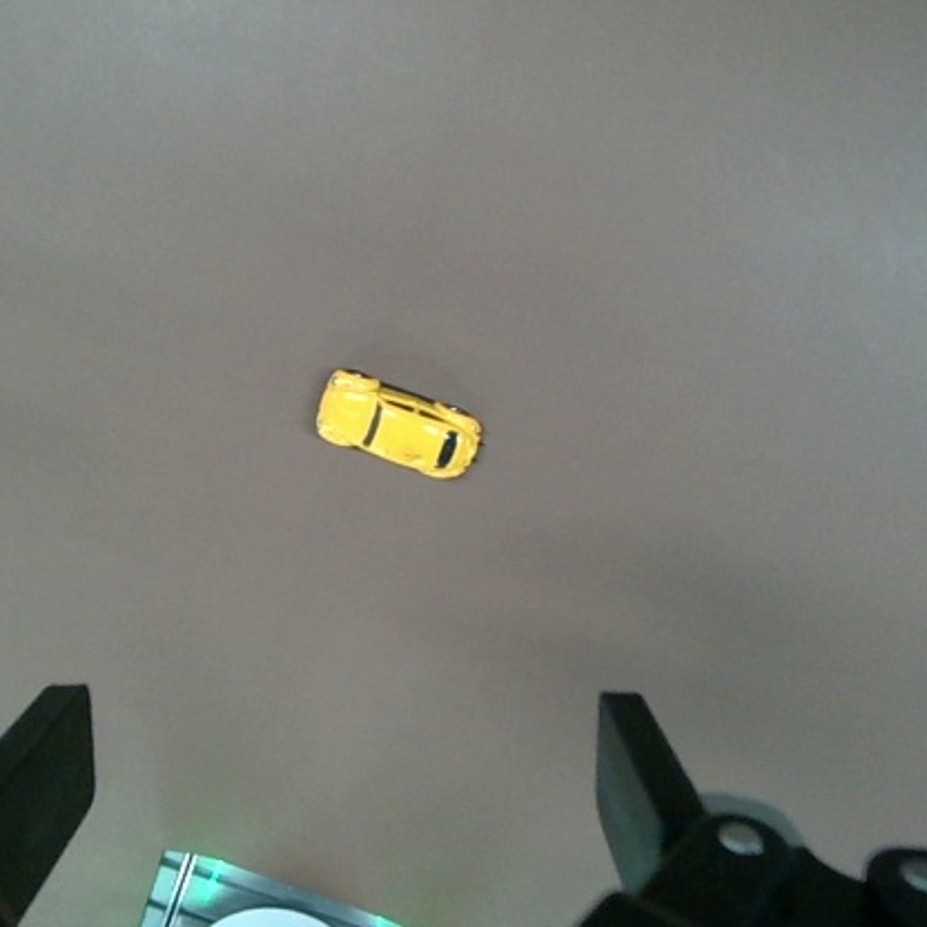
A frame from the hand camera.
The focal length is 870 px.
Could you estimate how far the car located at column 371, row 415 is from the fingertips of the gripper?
38.5 cm
